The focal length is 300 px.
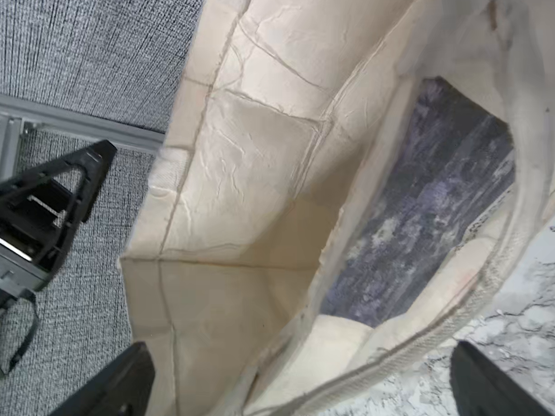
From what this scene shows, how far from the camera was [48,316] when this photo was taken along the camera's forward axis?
1.988 feet

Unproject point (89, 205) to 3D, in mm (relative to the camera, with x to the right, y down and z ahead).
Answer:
(-150, -3, 259)

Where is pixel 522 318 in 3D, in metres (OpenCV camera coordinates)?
(0.236, 0.099, 0.277)

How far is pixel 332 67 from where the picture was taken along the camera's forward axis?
0.862 ft

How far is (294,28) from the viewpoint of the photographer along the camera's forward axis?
0.764 ft

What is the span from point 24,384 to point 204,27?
0.662 meters

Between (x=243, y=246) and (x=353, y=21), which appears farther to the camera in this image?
(x=243, y=246)

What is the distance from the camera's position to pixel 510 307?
0.286m

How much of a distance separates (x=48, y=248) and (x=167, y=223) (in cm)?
8.4

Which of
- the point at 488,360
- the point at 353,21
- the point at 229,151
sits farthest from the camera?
the point at 229,151

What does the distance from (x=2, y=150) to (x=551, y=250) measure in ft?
2.778

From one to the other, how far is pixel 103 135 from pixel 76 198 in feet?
1.642

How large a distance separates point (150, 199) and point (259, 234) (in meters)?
0.120

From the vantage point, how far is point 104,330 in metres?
0.656

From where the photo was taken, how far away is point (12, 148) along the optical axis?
0.611 m

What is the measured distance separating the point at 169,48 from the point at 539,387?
2.031ft

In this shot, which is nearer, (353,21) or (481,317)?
(353,21)

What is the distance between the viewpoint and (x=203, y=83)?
0.255m

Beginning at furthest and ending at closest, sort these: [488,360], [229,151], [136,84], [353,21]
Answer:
[136,84], [229,151], [353,21], [488,360]

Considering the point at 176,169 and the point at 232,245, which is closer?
the point at 176,169

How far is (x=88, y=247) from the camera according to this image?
65.2cm

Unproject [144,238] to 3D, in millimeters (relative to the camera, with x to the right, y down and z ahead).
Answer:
(-118, 24, 285)

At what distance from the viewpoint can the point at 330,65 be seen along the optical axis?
26.0 centimetres
